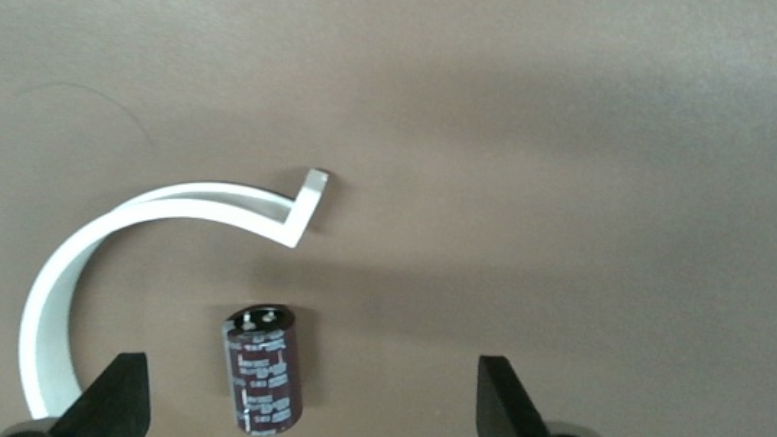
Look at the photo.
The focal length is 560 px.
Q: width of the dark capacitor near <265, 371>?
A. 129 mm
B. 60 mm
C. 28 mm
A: C. 28 mm
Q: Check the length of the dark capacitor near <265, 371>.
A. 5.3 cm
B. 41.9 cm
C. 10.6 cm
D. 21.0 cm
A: A. 5.3 cm
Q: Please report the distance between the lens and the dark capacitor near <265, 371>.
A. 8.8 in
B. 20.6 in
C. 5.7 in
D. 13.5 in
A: A. 8.8 in
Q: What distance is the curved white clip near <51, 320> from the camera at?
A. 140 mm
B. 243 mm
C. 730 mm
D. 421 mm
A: B. 243 mm
